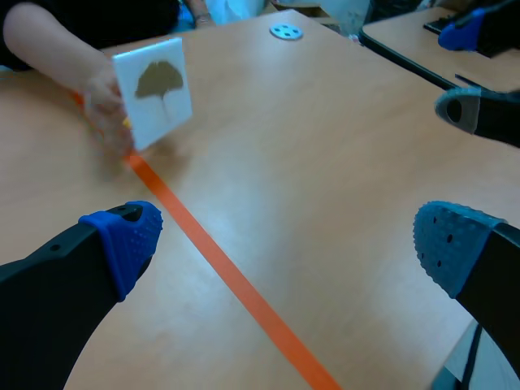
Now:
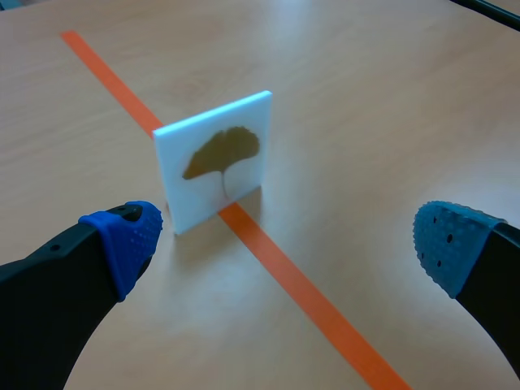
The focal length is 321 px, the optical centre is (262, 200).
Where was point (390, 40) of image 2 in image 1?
[340, 99]
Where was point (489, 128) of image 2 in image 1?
[412, 174]
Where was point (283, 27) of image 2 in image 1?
[252, 87]
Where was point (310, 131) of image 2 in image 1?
[268, 174]
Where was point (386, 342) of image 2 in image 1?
[313, 338]
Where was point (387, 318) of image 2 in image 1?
[316, 321]
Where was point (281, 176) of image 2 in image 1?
[242, 211]
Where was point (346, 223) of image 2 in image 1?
[290, 248]
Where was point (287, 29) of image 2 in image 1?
[255, 89]
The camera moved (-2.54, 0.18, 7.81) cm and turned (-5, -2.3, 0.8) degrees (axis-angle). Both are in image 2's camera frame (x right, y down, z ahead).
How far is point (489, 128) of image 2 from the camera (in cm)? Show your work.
In image 1: (412, 174)
Lens distortion: small
Corrected for the turn = (412, 174) rotated by (5, 2.3, -0.8) degrees = (429, 142)
Parallax in x = 429 - 489 = -60 px
Pixels from centre = 429 - 262 = 167 px
Depth = (focal length · move right - pixels from centre · move ahead) / parallax = (321 · (-2.54) - 167 · 7.81) / (-60) = (-815.34 - 1304.27) / (-60) = -2119.61 / (-60) = 35.3 cm
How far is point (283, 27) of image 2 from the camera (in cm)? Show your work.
In image 1: (252, 87)
Lens distortion: small
Corrected for the turn = (252, 87) rotated by (5, 2.3, -0.8) degrees = (263, 55)
Parallax in y = 55 - 27 = 28 px
Pixels from centre = 55 - 200 = -145 px
Depth = (focal length · move down - pixels from centre · move ahead) / parallax = (321 · 0.18 - (-145) · 7.81) / 28 = (57.78 - (-1132.45)) / 28 = 1190.23 / 28 = 42.5 cm
